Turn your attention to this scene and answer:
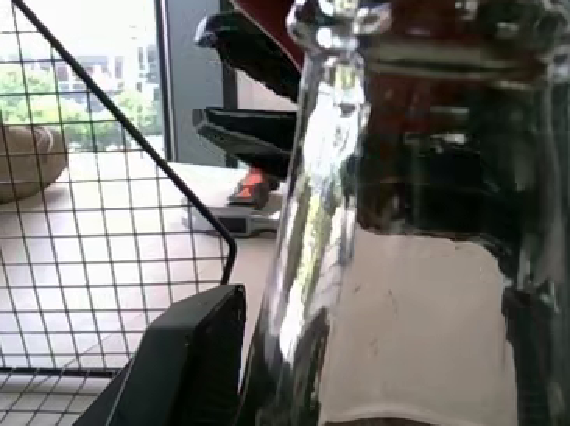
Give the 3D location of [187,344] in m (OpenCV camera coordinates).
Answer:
(-0.011, 0.016, 0.073)

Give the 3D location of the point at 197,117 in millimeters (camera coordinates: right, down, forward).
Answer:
(-14, -15, 101)

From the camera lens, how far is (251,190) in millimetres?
545

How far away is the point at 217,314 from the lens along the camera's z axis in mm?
82

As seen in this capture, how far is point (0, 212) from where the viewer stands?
54.5 cm

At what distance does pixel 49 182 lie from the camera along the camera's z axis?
61.0 centimetres

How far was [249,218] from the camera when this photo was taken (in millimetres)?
490

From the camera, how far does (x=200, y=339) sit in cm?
7.4

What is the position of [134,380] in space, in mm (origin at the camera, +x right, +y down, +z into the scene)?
(-17, 19, 69)

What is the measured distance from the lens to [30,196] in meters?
0.603

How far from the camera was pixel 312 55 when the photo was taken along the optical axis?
7.4 cm

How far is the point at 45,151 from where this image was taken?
24.38 inches
